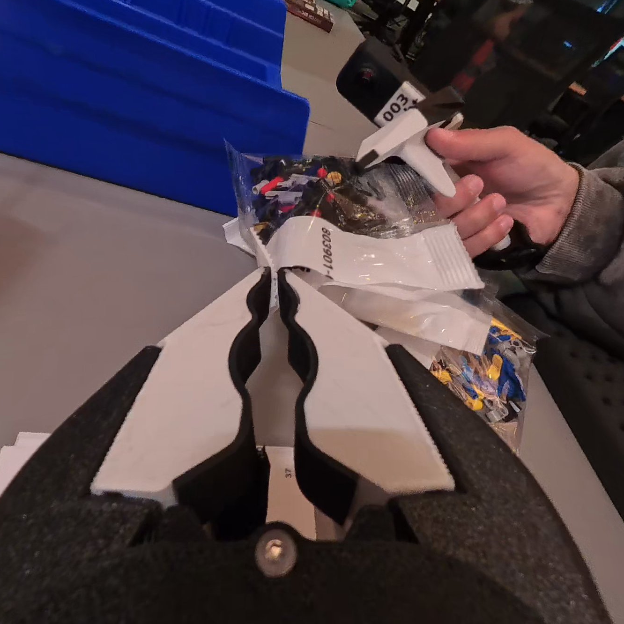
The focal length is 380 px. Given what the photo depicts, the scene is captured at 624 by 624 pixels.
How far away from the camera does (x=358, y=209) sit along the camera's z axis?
190 mm

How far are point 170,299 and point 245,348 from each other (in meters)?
0.139

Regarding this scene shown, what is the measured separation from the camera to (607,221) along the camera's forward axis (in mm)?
301

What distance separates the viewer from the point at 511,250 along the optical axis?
1.012 ft

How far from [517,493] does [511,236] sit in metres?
0.281

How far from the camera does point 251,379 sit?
20.8cm

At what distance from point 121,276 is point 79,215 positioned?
5.5 cm

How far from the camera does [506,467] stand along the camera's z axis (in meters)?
0.071

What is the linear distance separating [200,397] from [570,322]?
1.226 feet

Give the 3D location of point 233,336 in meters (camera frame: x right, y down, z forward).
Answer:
(-0.021, 0.006, 0.096)

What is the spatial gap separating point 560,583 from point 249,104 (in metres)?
0.235

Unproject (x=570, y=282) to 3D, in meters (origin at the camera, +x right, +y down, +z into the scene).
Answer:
(0.209, -0.025, 0.331)

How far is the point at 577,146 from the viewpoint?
9.552ft

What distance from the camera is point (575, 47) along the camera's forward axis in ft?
3.144

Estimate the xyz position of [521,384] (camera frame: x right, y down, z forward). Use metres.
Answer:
(0.152, 0.053, 0.297)

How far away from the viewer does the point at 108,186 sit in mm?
248

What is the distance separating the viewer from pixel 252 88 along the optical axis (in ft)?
0.682

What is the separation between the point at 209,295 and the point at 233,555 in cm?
19.3
